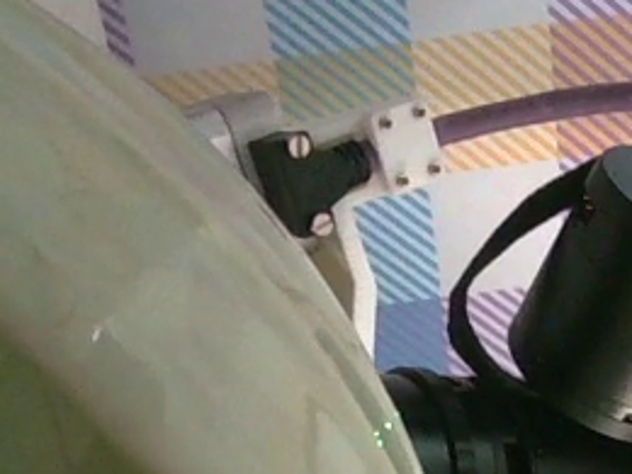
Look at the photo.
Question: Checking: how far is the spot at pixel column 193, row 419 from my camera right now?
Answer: Roughly 2.3 in from the viewpoint.

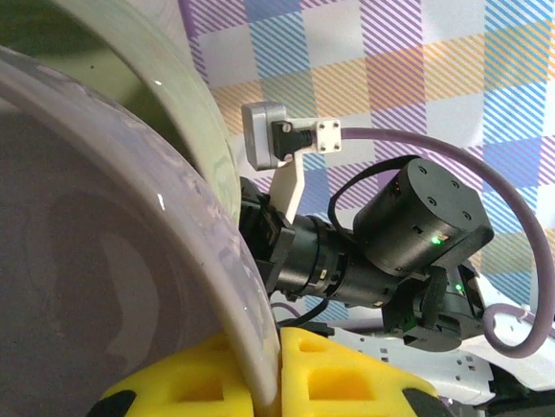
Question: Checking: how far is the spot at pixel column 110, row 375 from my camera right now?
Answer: Roughly 5.2 in from the viewpoint.

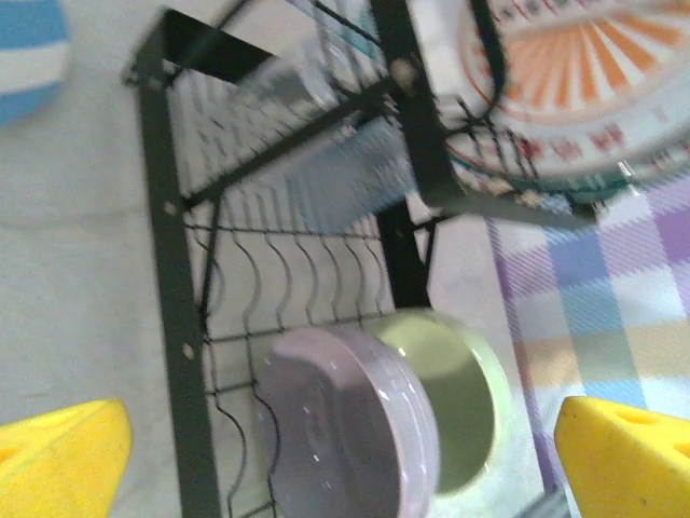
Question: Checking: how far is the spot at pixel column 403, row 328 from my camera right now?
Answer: Roughly 15.7 in from the viewpoint.

